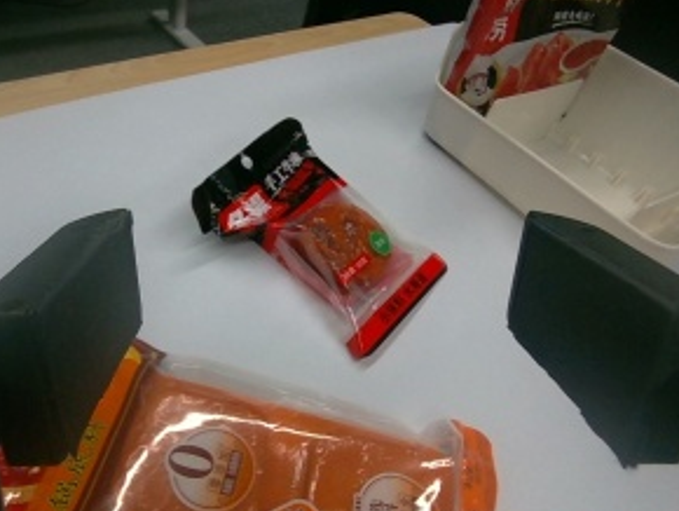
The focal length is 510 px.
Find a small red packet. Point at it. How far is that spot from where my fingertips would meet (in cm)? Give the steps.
Where the fingertips would meet: pixel (317, 243), depth ≈ 10.8 cm
Small red packet: pixel (275, 200), depth ≈ 33.4 cm
Forward = object depth - fingertip depth = 33.4 - 10.8 = 22.6 cm
Right of the fingertips ≈ -1.8 cm
Down from the fingertips ≈ -3.8 cm
Distance = √(forward² + right² + down²) = √(22.6² + (-1.8)² + (-3.8)²) = 23.0 cm
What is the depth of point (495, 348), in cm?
30.6
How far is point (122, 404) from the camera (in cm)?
22.6
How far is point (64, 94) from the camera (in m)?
0.411
